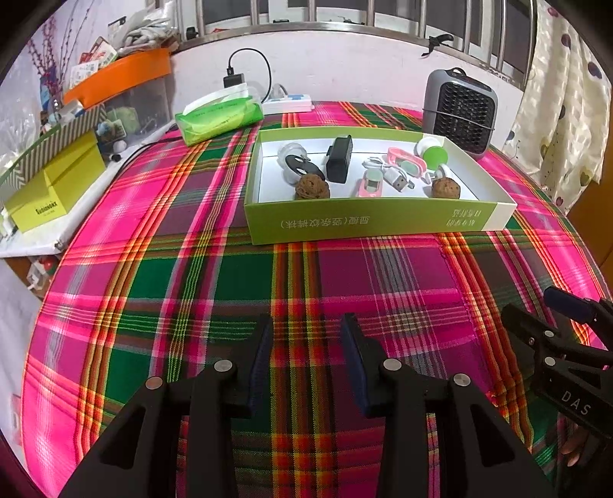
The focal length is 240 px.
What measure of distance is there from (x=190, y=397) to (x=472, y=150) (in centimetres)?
41.0

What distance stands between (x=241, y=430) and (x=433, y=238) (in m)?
0.185

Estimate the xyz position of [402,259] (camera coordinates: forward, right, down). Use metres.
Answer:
(0.158, 0.068, -0.001)

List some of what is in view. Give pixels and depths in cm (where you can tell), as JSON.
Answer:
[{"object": "curtain", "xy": [563, 115]}, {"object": "yellow-green carton", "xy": [54, 184]}, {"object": "grey fan heater", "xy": [460, 111], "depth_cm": 23.0}, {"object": "plaid tablecloth", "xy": [230, 291], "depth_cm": 14.3}, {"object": "white power strip", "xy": [287, 102], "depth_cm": 38.2}, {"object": "black charger block", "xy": [339, 159], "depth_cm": 19.8}]

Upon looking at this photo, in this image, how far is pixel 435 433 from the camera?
84mm

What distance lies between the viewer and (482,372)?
10.1cm

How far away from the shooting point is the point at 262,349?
0.291ft

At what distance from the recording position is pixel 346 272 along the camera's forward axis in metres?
0.151

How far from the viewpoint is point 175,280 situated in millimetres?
148

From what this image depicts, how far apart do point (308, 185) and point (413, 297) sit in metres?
0.108

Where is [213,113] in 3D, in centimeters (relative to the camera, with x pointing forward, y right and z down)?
(30.2, -14.7, -23.3)

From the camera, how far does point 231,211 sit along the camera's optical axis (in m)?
0.193

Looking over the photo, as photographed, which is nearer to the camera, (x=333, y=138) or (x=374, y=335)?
(x=374, y=335)

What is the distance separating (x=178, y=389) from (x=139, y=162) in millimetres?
379

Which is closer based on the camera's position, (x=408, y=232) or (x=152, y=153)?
(x=408, y=232)

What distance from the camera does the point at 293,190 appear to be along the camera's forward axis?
206 millimetres

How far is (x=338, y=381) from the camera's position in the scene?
0.107m

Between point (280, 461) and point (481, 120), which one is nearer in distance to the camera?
point (280, 461)
